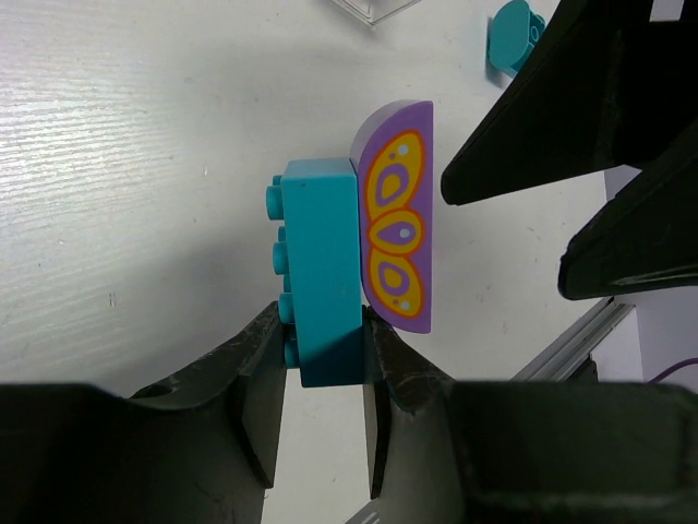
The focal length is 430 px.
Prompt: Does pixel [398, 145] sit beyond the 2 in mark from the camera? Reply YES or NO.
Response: YES

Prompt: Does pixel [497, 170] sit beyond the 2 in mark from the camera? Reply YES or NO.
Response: YES

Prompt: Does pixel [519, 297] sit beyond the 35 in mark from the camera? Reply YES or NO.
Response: NO

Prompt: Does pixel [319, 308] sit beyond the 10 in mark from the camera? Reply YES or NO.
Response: NO

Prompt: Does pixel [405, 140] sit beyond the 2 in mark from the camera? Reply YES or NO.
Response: YES

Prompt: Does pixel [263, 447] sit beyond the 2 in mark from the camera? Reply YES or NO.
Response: YES

